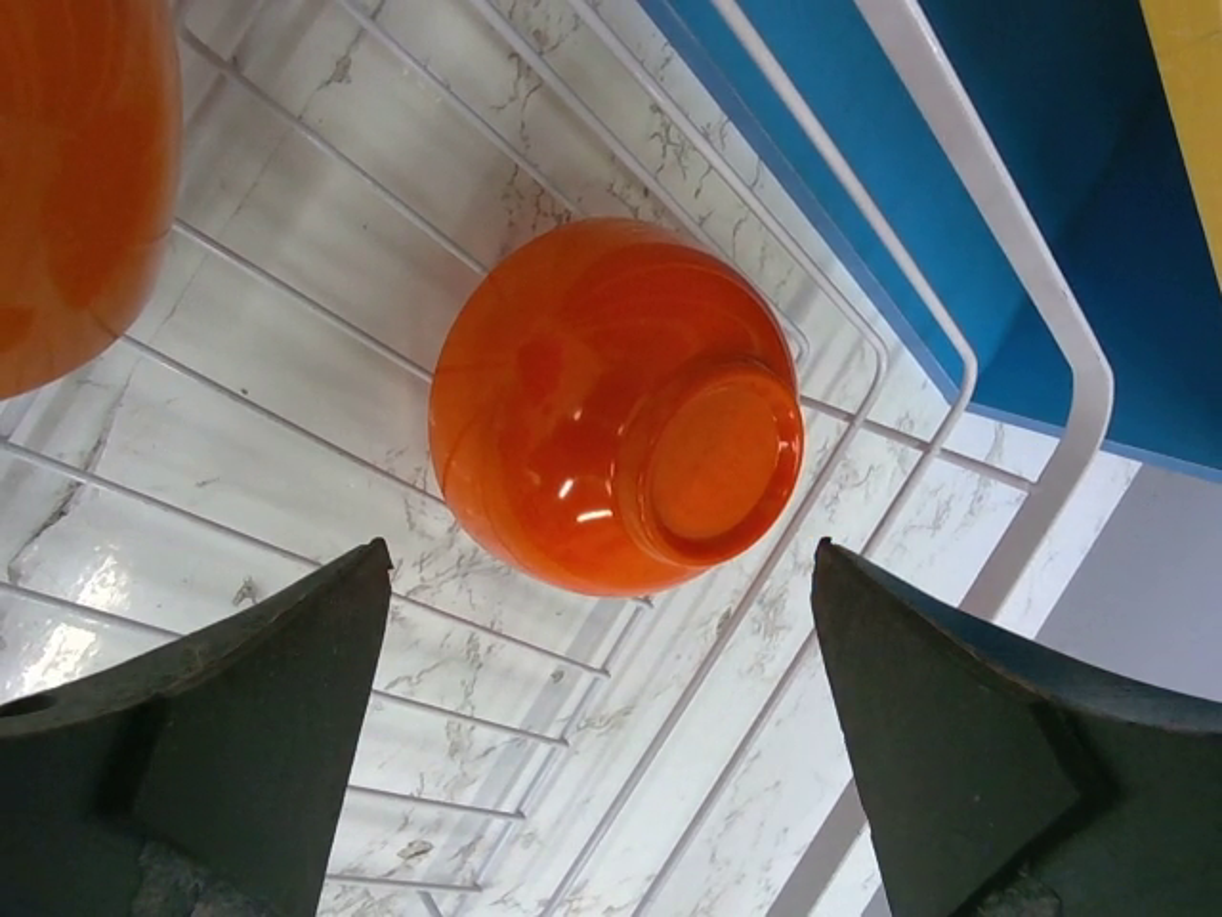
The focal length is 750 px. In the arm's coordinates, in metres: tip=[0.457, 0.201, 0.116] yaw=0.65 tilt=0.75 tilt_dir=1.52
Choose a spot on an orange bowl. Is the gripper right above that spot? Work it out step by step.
Orange bowl: at (617, 419)
Spot straight below the gripper: (519, 507)
Gap right in the image ≈ 0.020 m
Gap up in the image ≈ 0.021 m
Image right, in the arm's axes = (cos(yaw), sin(yaw)) = (cos(0.65), sin(0.65)) = (0.796, 0.605)
Image up, in the arm's axes = (-sin(yaw), cos(yaw)) = (-0.605, 0.796)
Move = gap right · image right + gap up · image up = 0.020 · (0.796, 0.605) + 0.021 · (-0.605, 0.796) = (0.003, 0.029) m
Goal = tip + move = (0.457, 0.201) + (0.003, 0.029) = (0.460, 0.230) m
Distance to move = √(0.003² + 0.029²) = 0.029 m
Lined up (within 0.02 m)? 0.029 ≥ 0.02, so no
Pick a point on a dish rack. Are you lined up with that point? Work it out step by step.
Dish rack: at (239, 438)
Spot straight below the gripper: (519, 507)
Gap right in the image ≈ -0.053 m
Gap up in the image ≈ 0.010 m
Image right, in the arm's axes = (cos(yaw), sin(yaw)) = (cos(0.65), sin(0.65)) = (0.796, 0.605)
Image up, in the arm's axes = (-sin(yaw), cos(yaw)) = (-0.605, 0.796)
Move = gap right · image right + gap up · image up = -0.053 · (0.796, 0.605) + 0.010 · (-0.605, 0.796) = (-0.048, -0.024) m
Goal = tip + move = (0.457, 0.201) + (-0.048, -0.024) = (0.409, 0.177) m
Distance to move = √((-0.048)² + (-0.024)²) = 0.054 m
Lined up (within 0.02 m)? 0.054 ≥ 0.02, so no
